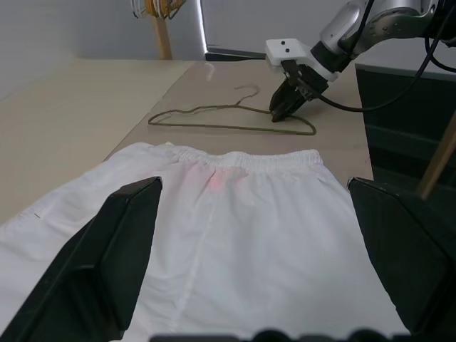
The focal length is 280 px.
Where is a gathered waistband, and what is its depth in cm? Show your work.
Position in the image: (300, 159)
Endpoints: (177, 156), (322, 162)
Apparent span = sqrt((322 - 177)**2 + (162 - 156)**2) = 145 px
Real span ~ 18.9 cm
Depth = focal length * real span / apparent span = 280 * 18.9 / 145 = 36.5 cm
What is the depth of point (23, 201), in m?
0.37
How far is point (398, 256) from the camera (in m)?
0.07
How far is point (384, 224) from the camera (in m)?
0.08
